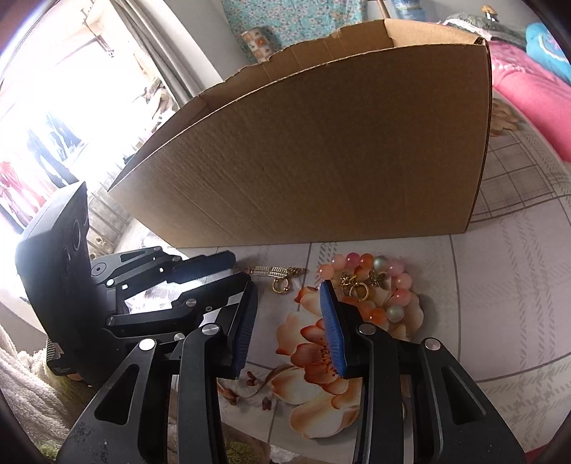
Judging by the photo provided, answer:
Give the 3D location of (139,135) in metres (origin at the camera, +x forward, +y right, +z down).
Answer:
(1.952, -1.738, -1.197)

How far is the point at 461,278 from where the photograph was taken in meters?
0.098

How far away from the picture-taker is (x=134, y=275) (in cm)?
11.4

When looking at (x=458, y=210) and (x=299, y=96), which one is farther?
(x=458, y=210)

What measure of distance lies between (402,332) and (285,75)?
282 millimetres

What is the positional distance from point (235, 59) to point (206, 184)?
206.2 cm

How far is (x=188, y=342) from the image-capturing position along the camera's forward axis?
6.7 cm

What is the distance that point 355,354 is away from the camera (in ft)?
0.224

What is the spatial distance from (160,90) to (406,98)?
87.72 inches

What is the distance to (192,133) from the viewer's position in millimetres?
87

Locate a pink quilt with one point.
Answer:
(532,85)

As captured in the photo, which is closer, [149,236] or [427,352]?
[427,352]

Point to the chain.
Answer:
[278,273]

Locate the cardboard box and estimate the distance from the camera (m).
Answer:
(321, 153), 0.086 m

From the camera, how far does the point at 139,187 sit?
0.438 feet

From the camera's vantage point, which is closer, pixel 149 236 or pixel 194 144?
pixel 194 144

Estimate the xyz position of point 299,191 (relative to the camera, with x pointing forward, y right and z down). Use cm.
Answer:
(11.2, 0.6, -2.3)

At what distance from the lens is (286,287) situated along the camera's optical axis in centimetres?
14.7

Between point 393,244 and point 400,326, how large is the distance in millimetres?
54

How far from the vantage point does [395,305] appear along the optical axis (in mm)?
104
